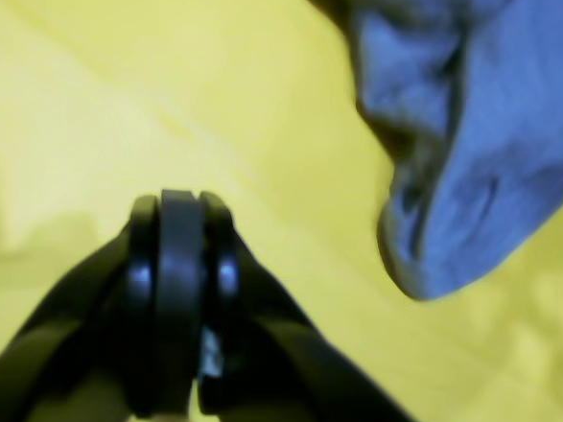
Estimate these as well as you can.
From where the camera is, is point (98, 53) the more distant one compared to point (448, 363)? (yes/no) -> No
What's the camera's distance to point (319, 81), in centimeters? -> Around 24.6 cm
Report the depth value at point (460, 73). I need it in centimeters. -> Around 24.8 cm
